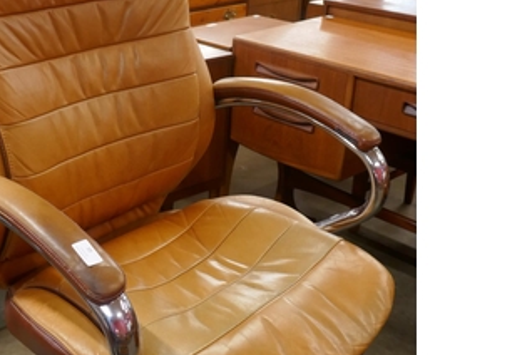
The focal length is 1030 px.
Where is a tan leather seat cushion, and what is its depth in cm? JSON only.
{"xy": [226, 320], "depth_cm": 149.4}
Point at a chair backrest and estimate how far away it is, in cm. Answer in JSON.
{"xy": [57, 34], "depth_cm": 157.5}
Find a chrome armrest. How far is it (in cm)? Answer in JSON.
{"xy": [64, 258], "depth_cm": 127.8}
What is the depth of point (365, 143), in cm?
158.5
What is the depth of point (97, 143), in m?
1.635
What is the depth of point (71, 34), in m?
1.592
